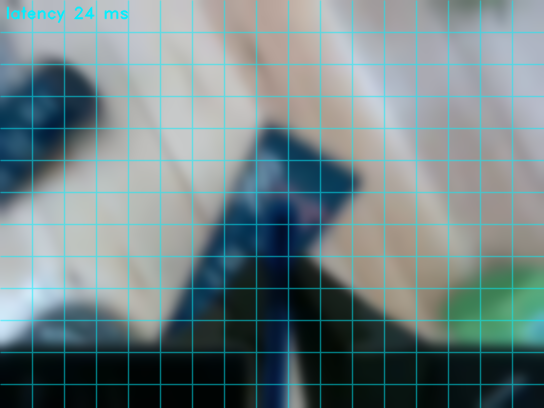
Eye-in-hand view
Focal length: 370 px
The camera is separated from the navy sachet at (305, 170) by 6.0 in.
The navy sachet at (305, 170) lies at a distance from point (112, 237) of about 3.7 in.
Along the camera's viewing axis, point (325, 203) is 6.0 in out.
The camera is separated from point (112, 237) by 6.6 in.
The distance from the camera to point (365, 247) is 6.1 in.
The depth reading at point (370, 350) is 2.2 in.
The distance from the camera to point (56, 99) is 6.1 in.
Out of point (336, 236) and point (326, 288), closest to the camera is point (326, 288).
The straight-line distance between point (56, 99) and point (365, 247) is 5.8 in.
